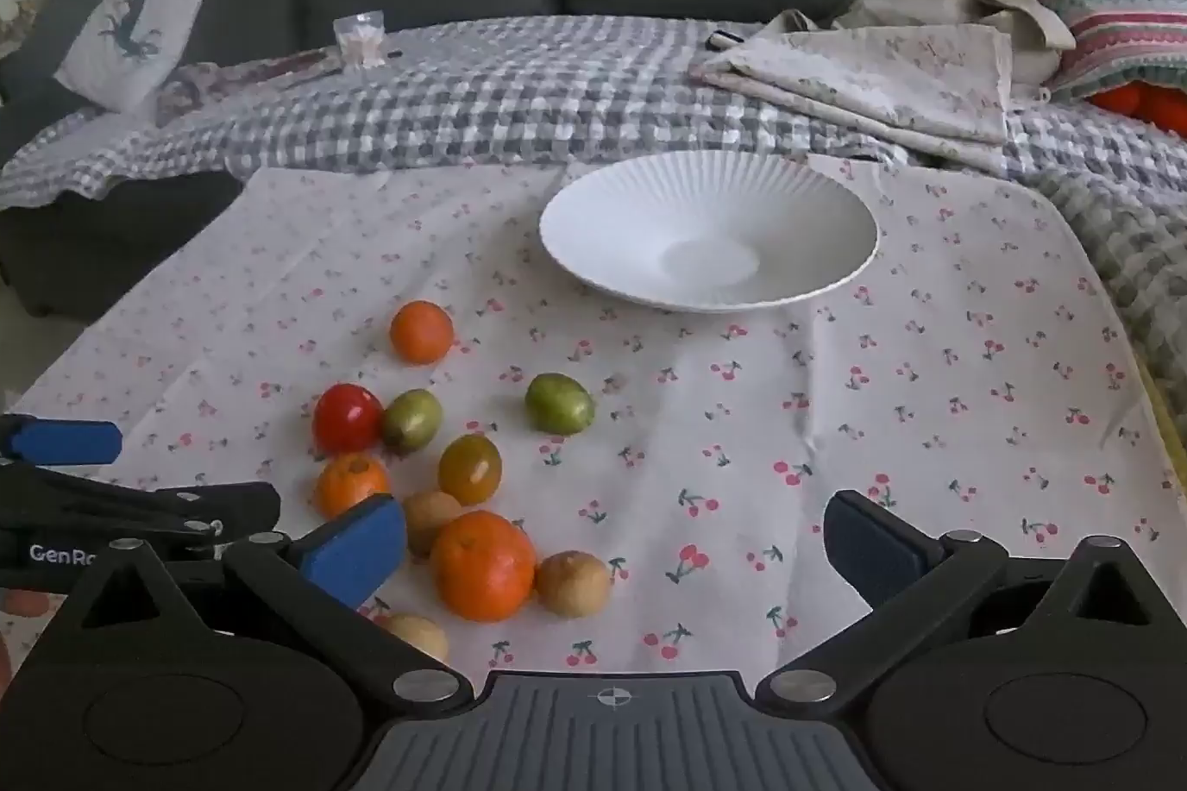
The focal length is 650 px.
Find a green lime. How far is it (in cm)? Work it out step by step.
Position in the image: (560, 406)
Edge pixels: (525, 404), (594, 404)
Apparent size = 594 − 525 = 69 px
Real size ≈ 3.4 cm
Depth = focal length × real size / apparent size = 650 × 3.4 / 69 = 32.0 cm
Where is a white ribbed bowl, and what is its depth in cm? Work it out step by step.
Position in the image: (680, 230)
Edge pixels: (540, 231), (877, 231)
Apparent size = 877 − 540 = 337 px
Real size ≈ 21.4 cm
Depth = focal length × real size / apparent size = 650 × 21.4 / 337 = 41.3 cm
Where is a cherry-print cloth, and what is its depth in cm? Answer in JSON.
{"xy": [967, 386], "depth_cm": 30.8}
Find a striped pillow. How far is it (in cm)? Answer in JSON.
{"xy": [1130, 28], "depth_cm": 45.3}
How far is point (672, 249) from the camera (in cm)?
44.3
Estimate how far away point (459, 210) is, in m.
0.527
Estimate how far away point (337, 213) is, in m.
0.560
